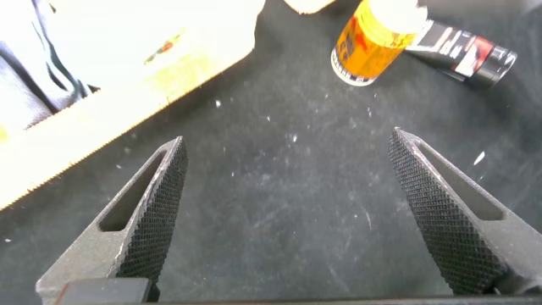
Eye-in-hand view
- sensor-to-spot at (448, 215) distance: 0.075 metres
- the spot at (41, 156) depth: 0.216 metres
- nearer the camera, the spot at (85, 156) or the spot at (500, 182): the spot at (85, 156)
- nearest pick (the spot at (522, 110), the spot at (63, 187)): the spot at (63, 187)
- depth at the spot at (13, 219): 0.233 metres
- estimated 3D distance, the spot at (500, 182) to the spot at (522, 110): 0.119 metres
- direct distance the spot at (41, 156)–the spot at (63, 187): 0.043 metres
